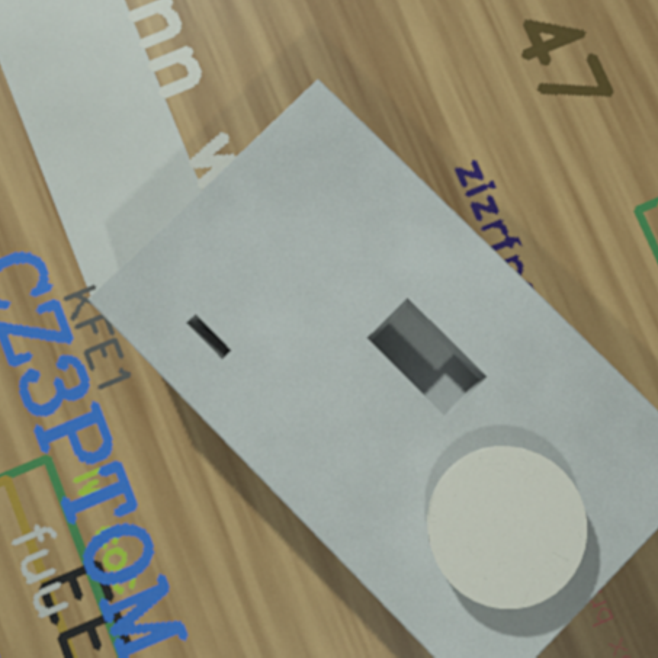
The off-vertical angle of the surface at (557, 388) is 90 degrees.
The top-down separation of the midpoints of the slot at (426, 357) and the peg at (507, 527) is 5.5 centimeters.
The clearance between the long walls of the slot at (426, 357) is 1.8 centimeters.
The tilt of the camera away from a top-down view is 6 degrees.
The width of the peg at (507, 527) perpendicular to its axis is 4.6 centimeters.
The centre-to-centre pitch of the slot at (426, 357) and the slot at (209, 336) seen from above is 6.7 centimeters.
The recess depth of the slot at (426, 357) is 2.4 centimeters.
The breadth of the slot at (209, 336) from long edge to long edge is 0.4 centimeters.
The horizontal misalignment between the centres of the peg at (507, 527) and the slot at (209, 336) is 10.6 centimeters.
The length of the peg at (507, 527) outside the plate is 1.0 centimeters.
